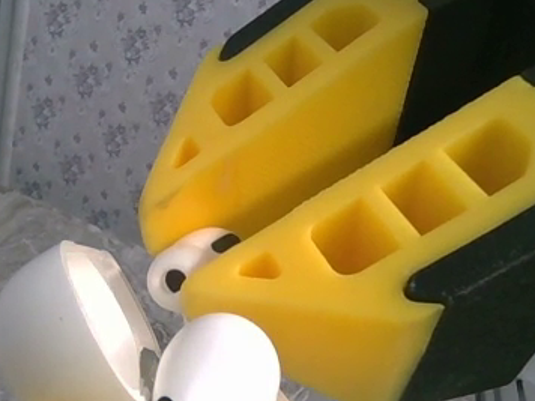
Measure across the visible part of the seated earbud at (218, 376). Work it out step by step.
True size ≈ 1.4 cm
Endpoints: (157, 376), (280, 376)
Size in pixels = 280 - 157 = 123 px
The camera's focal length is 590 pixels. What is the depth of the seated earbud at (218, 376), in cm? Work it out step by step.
Depth = focal length × true size / size in pixels = 590 × 1.4 / 123 = 6.7 cm
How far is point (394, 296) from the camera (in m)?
0.073
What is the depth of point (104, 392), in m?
0.067
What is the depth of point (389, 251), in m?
0.078
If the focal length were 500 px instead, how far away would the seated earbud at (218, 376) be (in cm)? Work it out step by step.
Depth = focal length × true size / size in pixels = 500 × 1.4 / 123 = 5.7 cm
